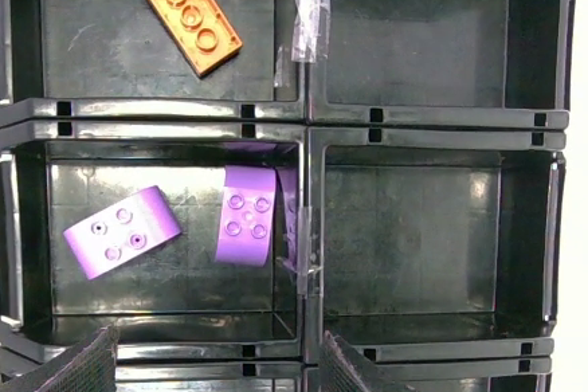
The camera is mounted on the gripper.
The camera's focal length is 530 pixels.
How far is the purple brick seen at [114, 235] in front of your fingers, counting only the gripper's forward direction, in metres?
~0.123 m.
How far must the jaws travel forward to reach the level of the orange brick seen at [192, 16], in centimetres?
~23.9 cm.
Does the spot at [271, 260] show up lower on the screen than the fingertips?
No.
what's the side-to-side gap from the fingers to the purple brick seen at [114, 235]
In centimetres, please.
Left 6.4 cm.
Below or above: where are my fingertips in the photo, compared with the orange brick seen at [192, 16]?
Below.
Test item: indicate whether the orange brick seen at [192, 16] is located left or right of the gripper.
Left.
